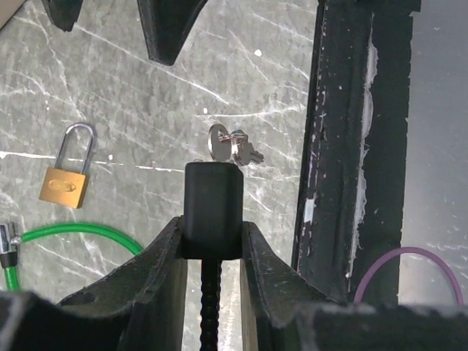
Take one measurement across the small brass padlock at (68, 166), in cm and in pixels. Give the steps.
True size: about 11.6 cm
Endpoints: (59, 203), (80, 122)
Apparent size = sqrt((80 - 59)^2 + (203 - 122)^2) = 84 px
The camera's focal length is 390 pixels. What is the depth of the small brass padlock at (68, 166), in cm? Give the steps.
Distance = focal length * true size / apparent size = 390 * 11.6 / 84 = 53.9 cm
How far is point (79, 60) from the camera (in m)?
0.558
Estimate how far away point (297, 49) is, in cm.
52.5
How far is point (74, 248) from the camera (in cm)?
51.6
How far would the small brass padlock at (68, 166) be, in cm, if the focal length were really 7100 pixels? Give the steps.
Distance = focal length * true size / apparent size = 7100 * 11.6 / 84 = 980.5 cm
